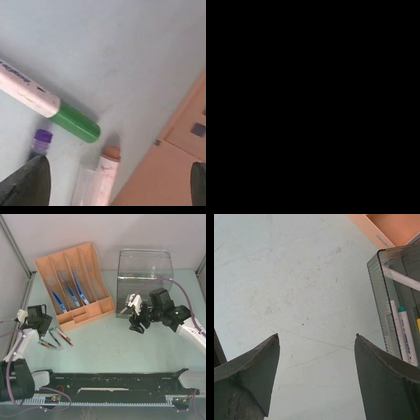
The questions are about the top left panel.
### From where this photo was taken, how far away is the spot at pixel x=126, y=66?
0.217 m

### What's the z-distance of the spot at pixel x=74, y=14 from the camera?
0.199 m

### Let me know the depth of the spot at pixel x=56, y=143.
0.210 m

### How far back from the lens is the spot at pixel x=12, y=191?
0.109 m

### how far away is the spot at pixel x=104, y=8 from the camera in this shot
0.205 m

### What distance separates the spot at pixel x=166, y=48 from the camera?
0.226 m

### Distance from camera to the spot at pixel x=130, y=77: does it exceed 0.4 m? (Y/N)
N

